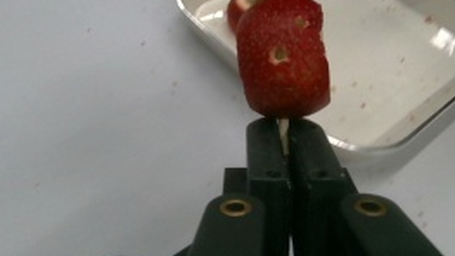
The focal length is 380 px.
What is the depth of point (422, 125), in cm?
16.4
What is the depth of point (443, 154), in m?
0.181
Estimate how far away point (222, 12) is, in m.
0.226
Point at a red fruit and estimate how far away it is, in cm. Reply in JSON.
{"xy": [281, 52], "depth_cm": 7.6}
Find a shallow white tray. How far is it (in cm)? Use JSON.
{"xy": [414, 45], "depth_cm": 22.5}
